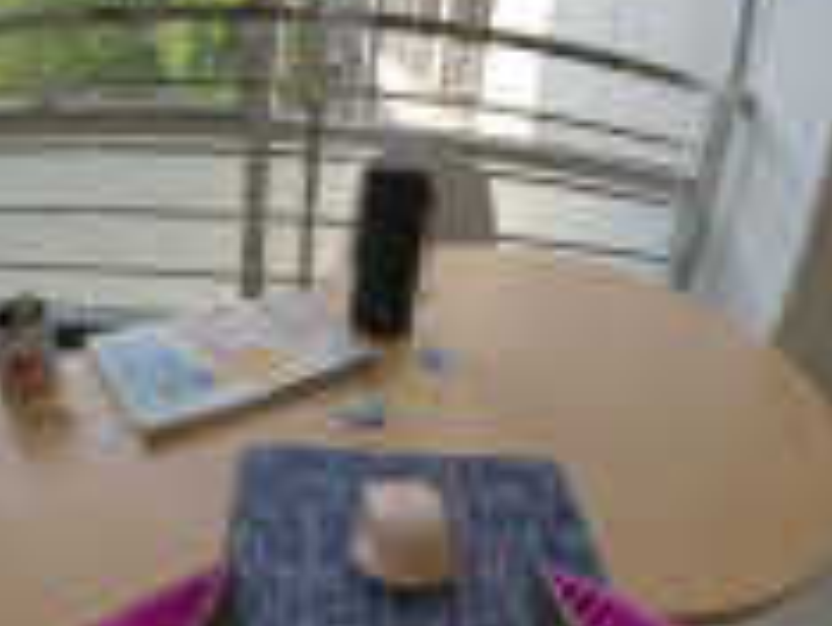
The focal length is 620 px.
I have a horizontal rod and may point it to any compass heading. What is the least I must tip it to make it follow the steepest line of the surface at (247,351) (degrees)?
1°.

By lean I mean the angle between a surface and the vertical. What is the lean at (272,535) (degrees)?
90°.

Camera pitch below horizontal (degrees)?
26°.

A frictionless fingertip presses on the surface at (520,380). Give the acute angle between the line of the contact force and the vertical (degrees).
0°.

